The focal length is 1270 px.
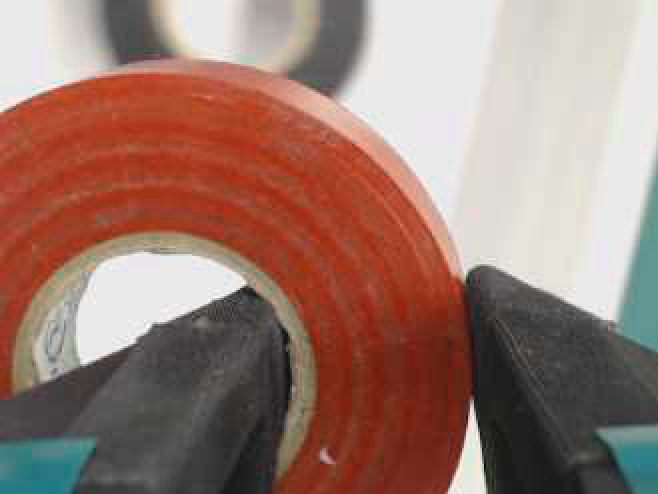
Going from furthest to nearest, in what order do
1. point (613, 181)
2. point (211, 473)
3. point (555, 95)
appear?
point (555, 95) > point (613, 181) > point (211, 473)

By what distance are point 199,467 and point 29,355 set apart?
2.22 inches

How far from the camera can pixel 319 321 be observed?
14.8 cm

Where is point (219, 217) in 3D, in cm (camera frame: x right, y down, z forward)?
(-1.2, -0.3, 14.5)

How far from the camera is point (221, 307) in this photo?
14.6cm

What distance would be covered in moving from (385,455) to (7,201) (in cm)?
5.3

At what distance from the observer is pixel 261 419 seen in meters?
0.131

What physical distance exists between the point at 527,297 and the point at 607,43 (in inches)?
7.12

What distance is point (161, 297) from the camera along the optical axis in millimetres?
338

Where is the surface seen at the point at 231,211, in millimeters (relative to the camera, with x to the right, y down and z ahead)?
(-11, -4, 145)

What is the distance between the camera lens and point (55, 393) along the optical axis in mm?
115

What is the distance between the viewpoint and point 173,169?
0.143 meters

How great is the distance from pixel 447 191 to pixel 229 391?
225mm

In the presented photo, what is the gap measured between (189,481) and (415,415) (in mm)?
59

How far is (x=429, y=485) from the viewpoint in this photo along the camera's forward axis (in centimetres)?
15.3

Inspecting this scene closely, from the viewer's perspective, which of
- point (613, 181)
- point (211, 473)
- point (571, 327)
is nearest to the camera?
point (211, 473)

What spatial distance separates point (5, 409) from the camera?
0.113 meters

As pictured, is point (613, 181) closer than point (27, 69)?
Yes

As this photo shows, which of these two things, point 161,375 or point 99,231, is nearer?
point 161,375

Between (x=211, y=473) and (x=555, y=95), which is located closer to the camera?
(x=211, y=473)

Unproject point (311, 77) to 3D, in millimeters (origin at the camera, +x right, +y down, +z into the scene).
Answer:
(-4, -42, 313)

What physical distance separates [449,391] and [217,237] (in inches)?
1.29

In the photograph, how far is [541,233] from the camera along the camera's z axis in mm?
318
